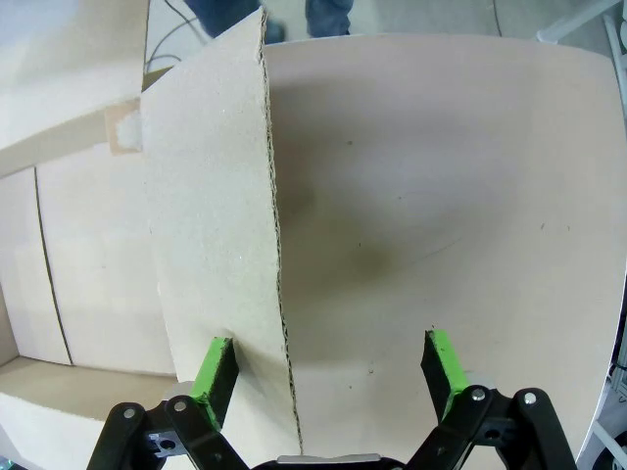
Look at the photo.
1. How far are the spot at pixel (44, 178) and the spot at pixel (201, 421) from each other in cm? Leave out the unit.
36.9
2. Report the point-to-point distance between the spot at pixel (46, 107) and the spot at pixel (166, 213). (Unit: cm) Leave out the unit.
16.7
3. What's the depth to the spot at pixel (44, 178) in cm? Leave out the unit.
31.1
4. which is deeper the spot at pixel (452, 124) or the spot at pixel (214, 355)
spot at pixel (452, 124)
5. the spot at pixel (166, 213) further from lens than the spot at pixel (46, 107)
No
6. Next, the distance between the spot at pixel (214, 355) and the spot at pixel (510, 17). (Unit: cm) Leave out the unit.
131.3
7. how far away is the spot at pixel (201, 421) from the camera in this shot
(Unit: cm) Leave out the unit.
8.8
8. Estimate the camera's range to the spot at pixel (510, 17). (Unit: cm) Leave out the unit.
89.6
